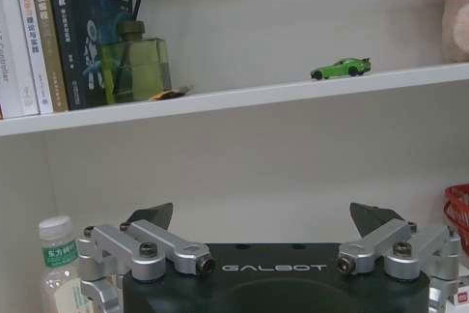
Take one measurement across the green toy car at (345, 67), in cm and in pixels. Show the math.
Real size ~ 8.2 cm
Endpoints: (310, 71), (371, 65)
Size in the image = sqrt((371 - 310)**2 + (71 - 65)**2) = 61 px
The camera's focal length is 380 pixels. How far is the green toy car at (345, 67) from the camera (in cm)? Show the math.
Depth = focal length * real size / size in the image = 380 * 8.2 / 61 = 51.1 cm
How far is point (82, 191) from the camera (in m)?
0.701
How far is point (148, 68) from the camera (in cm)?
55.1
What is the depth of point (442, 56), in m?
0.689
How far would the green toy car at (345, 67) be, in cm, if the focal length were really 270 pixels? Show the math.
Depth = focal length * real size / size in the image = 270 * 8.2 / 61 = 36.3 cm
